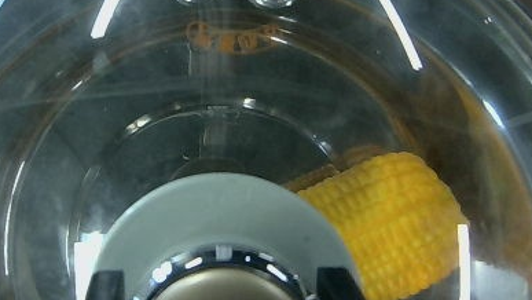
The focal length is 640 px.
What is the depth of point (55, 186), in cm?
25.0
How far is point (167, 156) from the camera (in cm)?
26.3
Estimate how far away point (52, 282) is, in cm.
24.6
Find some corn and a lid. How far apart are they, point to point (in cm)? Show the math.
Corn: at (395, 216), depth ~ 22.5 cm
Lid: at (17, 136), depth ~ 24.4 cm
Difference in the image plane ~ 14.1 cm
Depth difference = 24.4 - 22.5 = 1.9 cm
Straight-line distance = sqrt(difference in the image plane**2 + depth difference**2) = sqrt(14.1**2 + 1.9**2) = 14.2 cm
